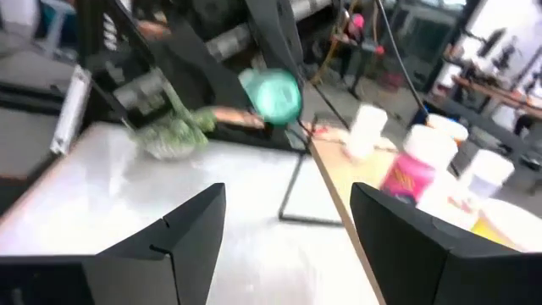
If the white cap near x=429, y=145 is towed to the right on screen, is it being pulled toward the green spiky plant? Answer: No
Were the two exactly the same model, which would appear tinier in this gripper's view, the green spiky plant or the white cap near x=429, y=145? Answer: The green spiky plant
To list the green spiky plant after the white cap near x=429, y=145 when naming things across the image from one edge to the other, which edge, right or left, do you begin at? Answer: Right
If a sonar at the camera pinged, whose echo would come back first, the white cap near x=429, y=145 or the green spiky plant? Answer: The white cap
